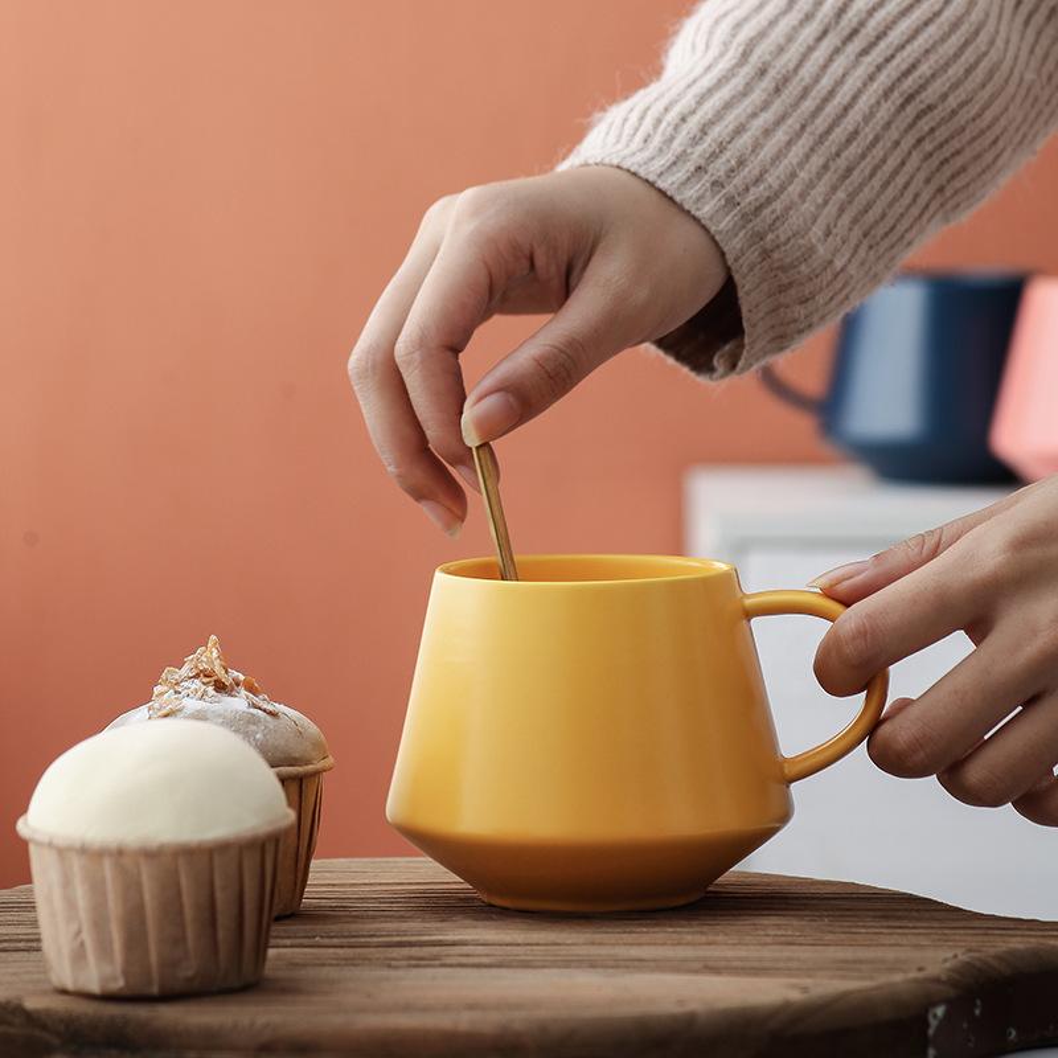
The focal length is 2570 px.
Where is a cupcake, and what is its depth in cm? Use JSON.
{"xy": [263, 734], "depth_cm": 67.9}
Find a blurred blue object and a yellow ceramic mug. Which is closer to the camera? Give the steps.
Blurred blue object: at (919, 378), depth ≈ 131.1 cm
Yellow ceramic mug: at (597, 730), depth ≈ 66.7 cm
Comparison: 66.7 < 131.1
Closer: yellow ceramic mug
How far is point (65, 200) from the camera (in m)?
1.498
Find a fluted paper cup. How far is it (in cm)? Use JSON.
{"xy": [154, 911], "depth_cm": 60.1}
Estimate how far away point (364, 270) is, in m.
1.491
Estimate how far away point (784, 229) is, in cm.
81.3
